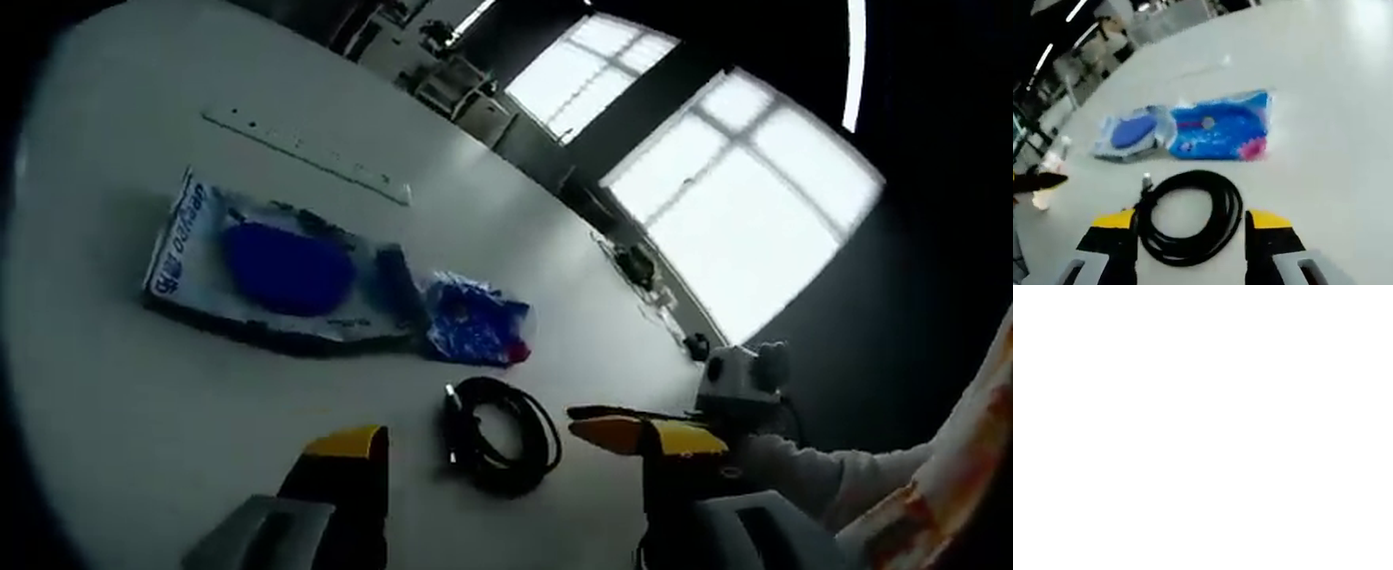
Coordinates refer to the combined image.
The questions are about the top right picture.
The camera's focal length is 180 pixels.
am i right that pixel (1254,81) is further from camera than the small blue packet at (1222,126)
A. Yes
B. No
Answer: A
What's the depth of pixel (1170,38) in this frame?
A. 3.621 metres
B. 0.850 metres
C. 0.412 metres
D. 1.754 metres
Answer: B
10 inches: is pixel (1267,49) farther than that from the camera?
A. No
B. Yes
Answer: B
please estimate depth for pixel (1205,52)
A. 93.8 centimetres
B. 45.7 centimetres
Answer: B
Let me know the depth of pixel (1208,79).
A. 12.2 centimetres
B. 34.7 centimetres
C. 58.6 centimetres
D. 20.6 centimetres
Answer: B
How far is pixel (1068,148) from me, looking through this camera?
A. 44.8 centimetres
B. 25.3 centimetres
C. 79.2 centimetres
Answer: A
